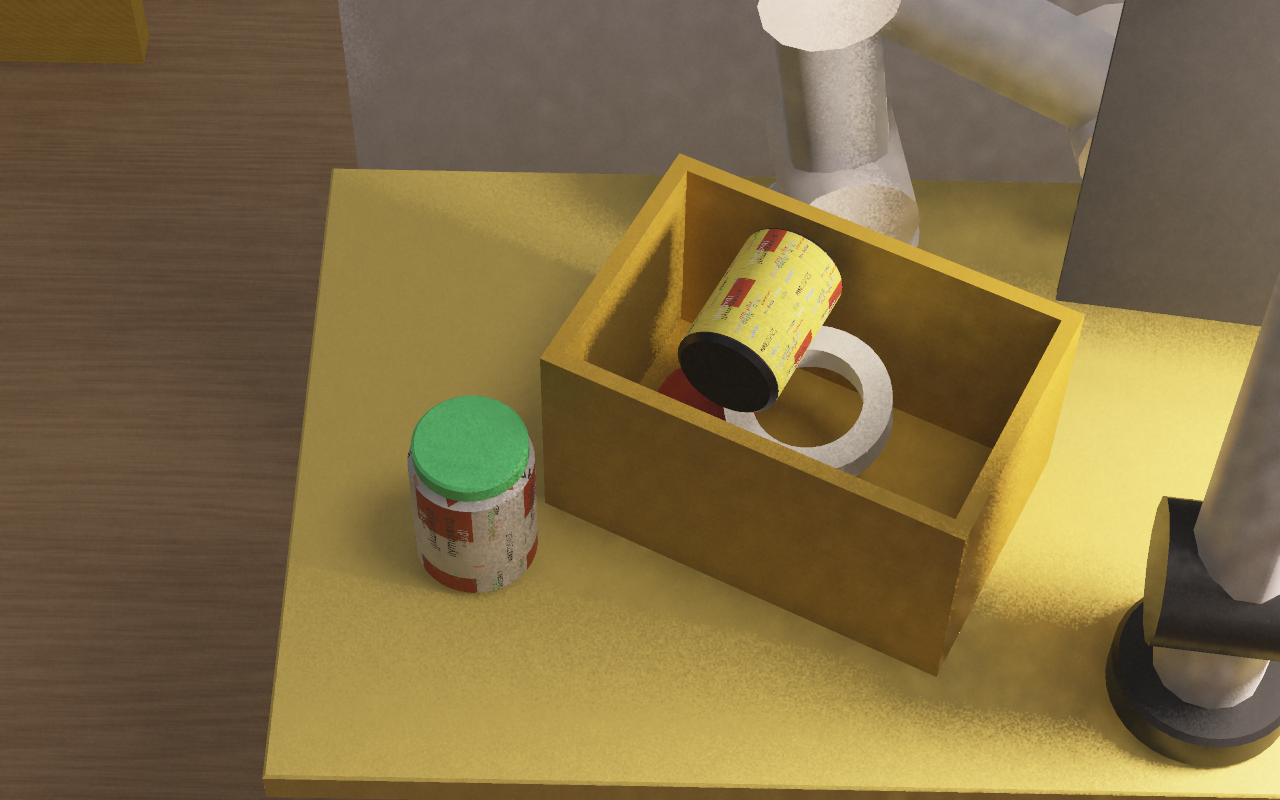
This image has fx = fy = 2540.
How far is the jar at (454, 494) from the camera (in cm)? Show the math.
Real size ~ 8.2 cm
Edges: (411, 496), (535, 491)
Apparent size = sqrt((535 - 411)**2 + (496 - 491)**2) = 124 px
Depth = focal length * real size / apparent size = 2540 * 8.2 / 124 = 168.0 cm
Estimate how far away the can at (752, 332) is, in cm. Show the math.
Real size ~ 12.7 cm
Edges: (710, 399), (812, 240)
Apparent size = sqrt((812 - 710)**2 + (399 - 240)**2) = 189 px
Depth = focal length * real size / apparent size = 2540 * 12.7 / 189 = 170.7 cm
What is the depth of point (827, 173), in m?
1.793
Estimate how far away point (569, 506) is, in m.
1.777
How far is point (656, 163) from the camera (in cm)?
223.0
